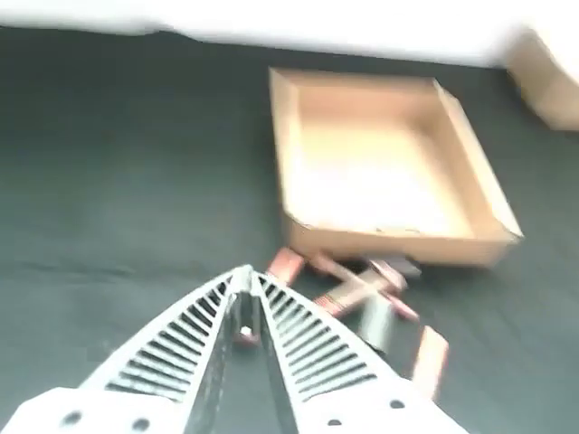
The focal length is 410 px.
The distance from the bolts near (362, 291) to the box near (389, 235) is 40 mm.
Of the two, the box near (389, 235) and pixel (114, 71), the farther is pixel (114, 71).
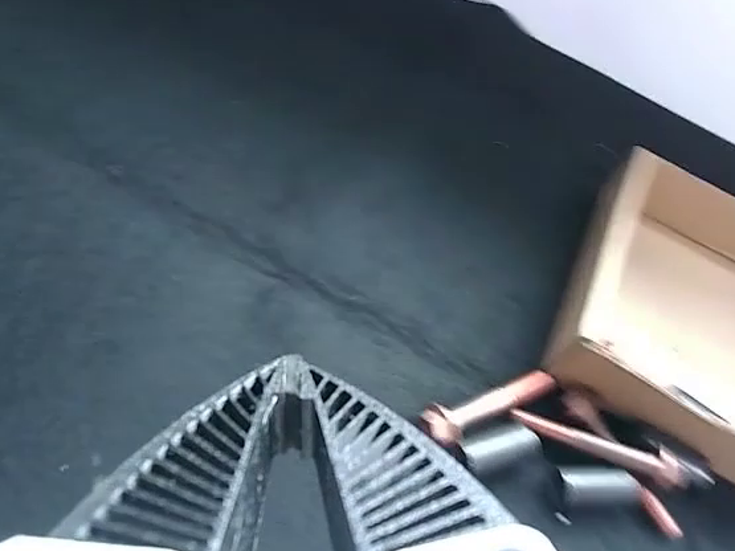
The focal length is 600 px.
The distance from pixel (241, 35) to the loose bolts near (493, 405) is 263 mm.
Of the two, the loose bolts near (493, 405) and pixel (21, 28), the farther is pixel (21, 28).
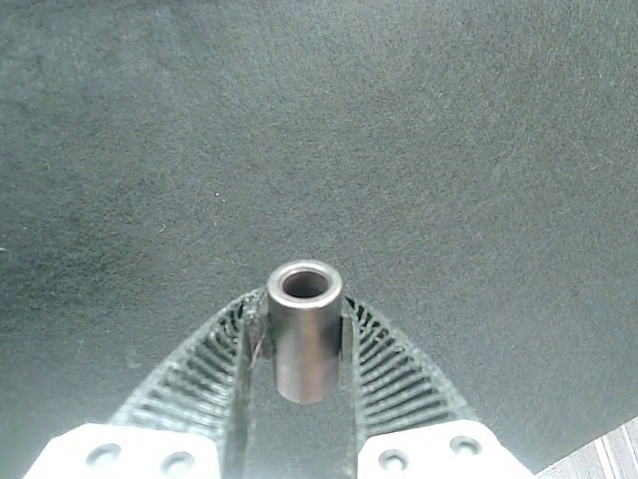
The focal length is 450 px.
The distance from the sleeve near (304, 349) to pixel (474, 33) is 255 mm.
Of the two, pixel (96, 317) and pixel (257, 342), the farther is pixel (96, 317).
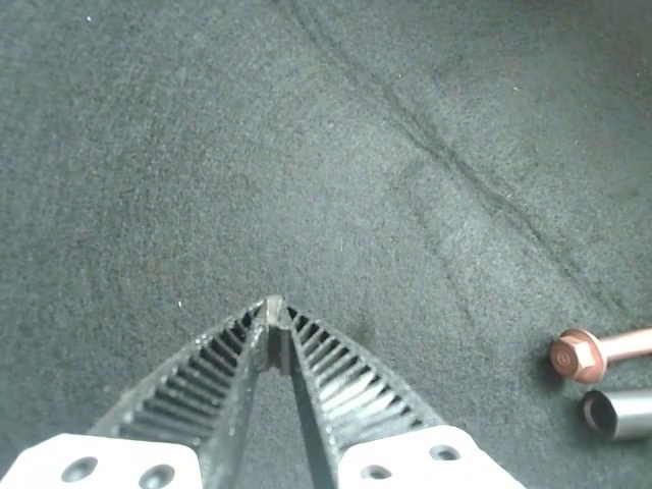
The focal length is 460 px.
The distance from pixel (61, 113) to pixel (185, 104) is 44 mm.
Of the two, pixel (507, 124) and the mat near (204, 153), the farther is pixel (507, 124).
